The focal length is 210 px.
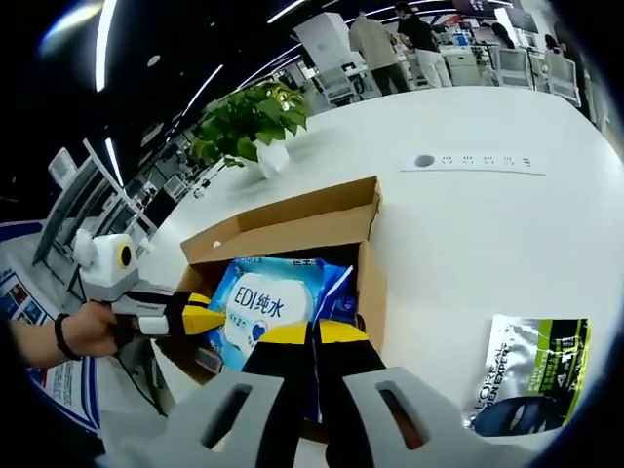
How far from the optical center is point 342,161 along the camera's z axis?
46.5 centimetres

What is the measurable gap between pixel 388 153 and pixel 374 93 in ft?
9.077

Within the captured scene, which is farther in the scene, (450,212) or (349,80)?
(349,80)

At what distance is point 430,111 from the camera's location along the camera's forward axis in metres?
0.446

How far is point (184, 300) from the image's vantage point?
18.9cm

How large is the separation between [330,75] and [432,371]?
335.5cm

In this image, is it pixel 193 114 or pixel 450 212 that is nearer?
pixel 450 212

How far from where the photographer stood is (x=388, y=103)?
625mm

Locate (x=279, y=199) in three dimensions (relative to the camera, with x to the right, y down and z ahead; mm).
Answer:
(-80, -76, 485)

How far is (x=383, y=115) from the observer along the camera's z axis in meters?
0.556

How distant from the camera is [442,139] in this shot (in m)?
0.340

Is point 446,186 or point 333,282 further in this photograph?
point 446,186

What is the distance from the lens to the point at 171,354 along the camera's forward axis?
0.204 metres

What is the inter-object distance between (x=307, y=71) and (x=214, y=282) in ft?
19.425

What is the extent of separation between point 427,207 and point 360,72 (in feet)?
10.262

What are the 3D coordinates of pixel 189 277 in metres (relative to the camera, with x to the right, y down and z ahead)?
(-0.201, 0.076, 0.288)

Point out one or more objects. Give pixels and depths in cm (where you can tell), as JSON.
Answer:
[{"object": "silver pouch", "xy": [531, 375]}, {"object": "potted plant", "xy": [249, 127], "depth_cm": 47.4}, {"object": "white table", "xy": [468, 214], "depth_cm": 21.5}]

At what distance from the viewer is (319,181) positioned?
0.451 meters
